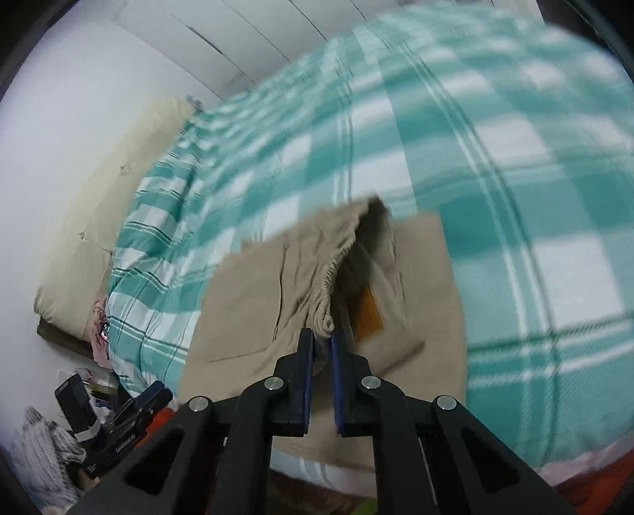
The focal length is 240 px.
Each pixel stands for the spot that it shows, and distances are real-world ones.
The distance of the spot at (137, 290) from the spot at (362, 86) is about 773 mm.
The distance between the lens and the spot at (362, 86) is 403 mm.
Of the pair the spot at (199, 292) and the spot at (137, 290), the one farther out is the spot at (137, 290).
The range from the camera to the spot at (445, 250) is 176 mm.
The spot at (245, 75) is at a depth of 1605 mm.
Of the spot at (501, 237) and the spot at (189, 310), the more distant from the viewpoint is the spot at (189, 310).
